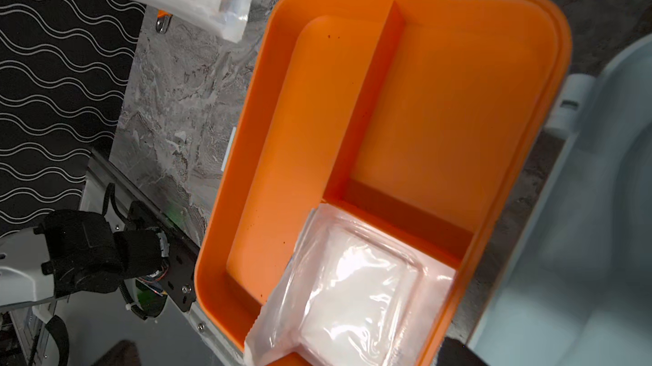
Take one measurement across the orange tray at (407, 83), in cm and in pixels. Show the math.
Physical size ~ 16.5 cm
Edge pixels: (237, 130), (484, 245)
Size in the image = sqrt((484 - 237)**2 + (245 - 130)**2) = 272 px
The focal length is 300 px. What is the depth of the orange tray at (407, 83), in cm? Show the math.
Depth = focal length * physical size / size in the image = 300 * 16.5 / 272 = 18.2 cm
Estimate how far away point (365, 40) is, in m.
0.19
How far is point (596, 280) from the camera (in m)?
0.13
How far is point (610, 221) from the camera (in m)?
0.13
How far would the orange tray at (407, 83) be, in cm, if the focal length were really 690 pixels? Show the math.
Depth = focal length * physical size / size in the image = 690 * 16.5 / 272 = 41.9 cm
